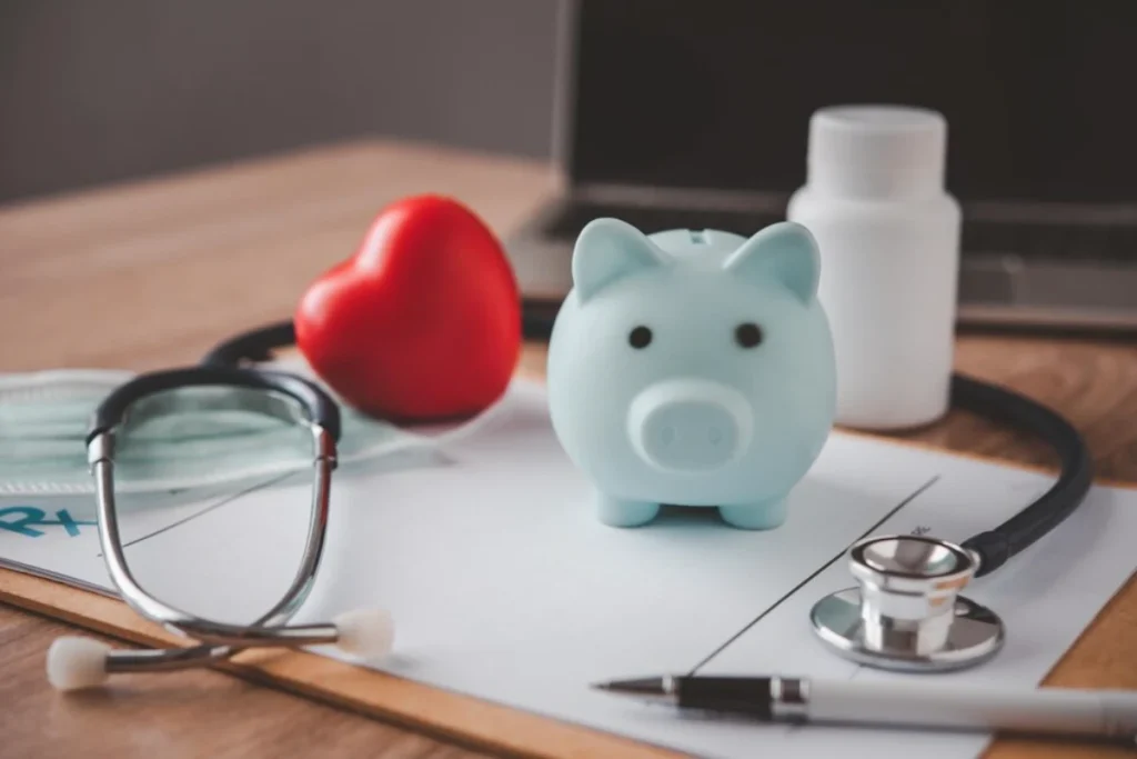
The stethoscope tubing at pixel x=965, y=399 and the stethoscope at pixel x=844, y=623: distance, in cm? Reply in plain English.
Around 19.5 cm.

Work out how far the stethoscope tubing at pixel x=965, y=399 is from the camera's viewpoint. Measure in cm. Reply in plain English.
It's roughly 66.9 cm from the lens.

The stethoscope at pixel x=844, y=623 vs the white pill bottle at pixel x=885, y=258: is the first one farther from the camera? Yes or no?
no

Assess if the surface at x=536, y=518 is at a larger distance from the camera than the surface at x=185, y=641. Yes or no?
yes

